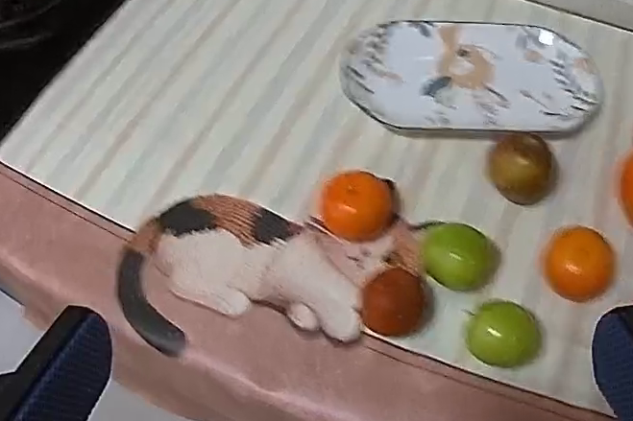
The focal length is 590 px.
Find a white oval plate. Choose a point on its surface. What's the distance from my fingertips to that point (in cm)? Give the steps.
Where the fingertips would meet: at (347, 290), depth ≈ 13.1 cm
White oval plate: at (417, 73), depth ≈ 63.5 cm
Ahead = object depth - fingertip depth = 63.5 - 13.1 = 50.4 cm
Right of the fingertips ≈ 7.5 cm
Down from the fingertips ≈ -10.4 cm
Straight-line distance = √(ahead² + right² + down²) = √(50.4² + 7.5² + (-10.4)²) = 52.0 cm
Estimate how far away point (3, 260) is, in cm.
51.6
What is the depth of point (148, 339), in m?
0.46
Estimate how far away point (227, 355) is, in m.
0.46
